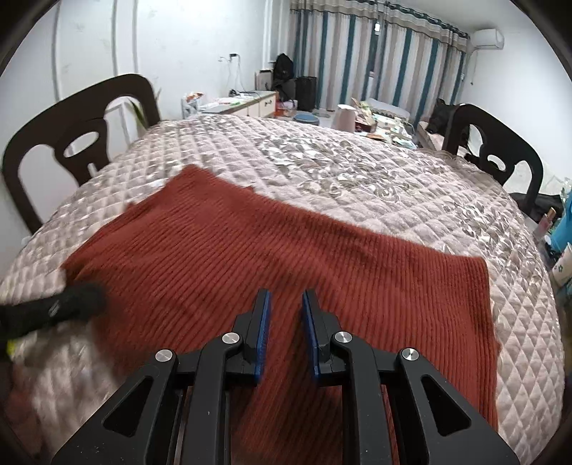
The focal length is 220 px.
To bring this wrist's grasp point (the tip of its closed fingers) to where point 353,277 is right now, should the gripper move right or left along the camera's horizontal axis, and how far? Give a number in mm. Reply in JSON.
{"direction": "right", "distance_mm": 44}

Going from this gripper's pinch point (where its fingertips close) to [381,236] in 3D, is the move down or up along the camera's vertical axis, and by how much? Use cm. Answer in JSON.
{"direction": "up", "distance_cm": 3.9}

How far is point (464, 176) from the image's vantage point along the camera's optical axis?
0.35 m

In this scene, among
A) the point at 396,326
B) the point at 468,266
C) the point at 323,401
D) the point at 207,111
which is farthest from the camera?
the point at 207,111

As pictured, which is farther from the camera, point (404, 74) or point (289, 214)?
point (404, 74)

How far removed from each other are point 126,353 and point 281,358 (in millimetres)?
89

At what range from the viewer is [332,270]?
0.468 ft

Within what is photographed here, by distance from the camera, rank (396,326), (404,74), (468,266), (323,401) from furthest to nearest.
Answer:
(404,74) → (468,266) → (396,326) → (323,401)

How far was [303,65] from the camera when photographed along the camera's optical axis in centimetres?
308.4

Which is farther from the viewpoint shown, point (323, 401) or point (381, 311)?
point (381, 311)

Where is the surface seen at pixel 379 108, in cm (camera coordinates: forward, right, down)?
(278.0, 148.1, -206.0)

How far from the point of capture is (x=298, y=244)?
0.16 metres

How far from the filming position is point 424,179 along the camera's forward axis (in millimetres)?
311

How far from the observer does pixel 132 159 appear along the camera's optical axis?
31.7 centimetres

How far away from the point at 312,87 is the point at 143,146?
370.2 cm

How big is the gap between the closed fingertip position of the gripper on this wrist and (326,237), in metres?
0.06

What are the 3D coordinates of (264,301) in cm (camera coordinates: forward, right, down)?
(10.5, -1.0, 3.0)

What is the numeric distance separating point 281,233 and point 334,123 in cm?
123.8

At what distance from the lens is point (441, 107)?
202.2cm

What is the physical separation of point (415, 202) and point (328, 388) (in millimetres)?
261

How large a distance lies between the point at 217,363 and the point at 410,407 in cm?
6.5

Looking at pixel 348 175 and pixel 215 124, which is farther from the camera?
pixel 215 124

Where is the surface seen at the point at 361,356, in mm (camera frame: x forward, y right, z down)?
(67, 27, 41)

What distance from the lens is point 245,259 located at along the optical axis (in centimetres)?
14.3

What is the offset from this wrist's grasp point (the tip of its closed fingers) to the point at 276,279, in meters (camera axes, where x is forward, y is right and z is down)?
(0.005, -0.006, -0.012)

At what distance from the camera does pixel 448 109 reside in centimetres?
193.1

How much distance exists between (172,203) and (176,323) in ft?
0.37
